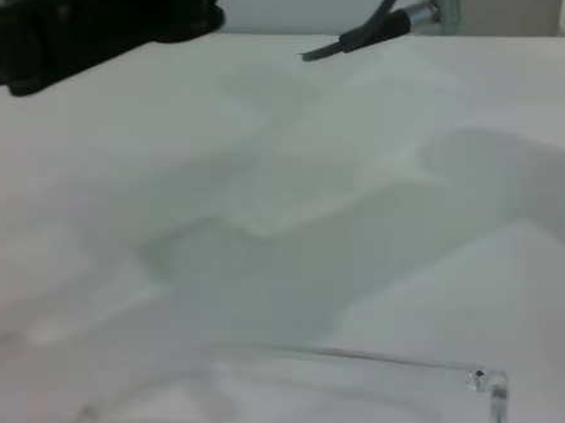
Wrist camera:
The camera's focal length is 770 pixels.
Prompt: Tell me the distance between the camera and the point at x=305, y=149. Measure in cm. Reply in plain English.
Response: 44.1 centimetres or so.

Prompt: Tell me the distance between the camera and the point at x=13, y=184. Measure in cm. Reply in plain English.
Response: 41.9 centimetres or so.

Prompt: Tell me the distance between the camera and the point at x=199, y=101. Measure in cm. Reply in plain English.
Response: 49.5 centimetres or so.

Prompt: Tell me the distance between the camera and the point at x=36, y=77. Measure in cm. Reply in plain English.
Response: 12.7 centimetres or so.

